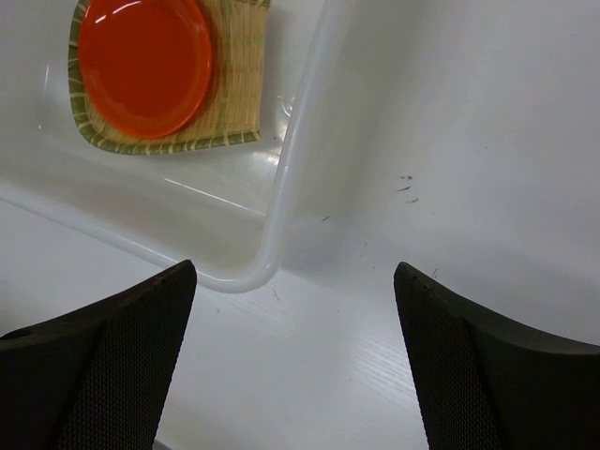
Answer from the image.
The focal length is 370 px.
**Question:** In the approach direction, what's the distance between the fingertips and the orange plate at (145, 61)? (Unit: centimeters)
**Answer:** About 26.9 centimeters.

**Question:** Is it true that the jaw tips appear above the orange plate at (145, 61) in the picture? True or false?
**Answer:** False.

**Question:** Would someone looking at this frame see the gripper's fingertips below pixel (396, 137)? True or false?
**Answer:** True.

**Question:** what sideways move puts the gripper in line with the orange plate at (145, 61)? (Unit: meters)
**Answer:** Around 0.156 meters left.

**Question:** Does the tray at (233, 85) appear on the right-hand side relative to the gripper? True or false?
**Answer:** false

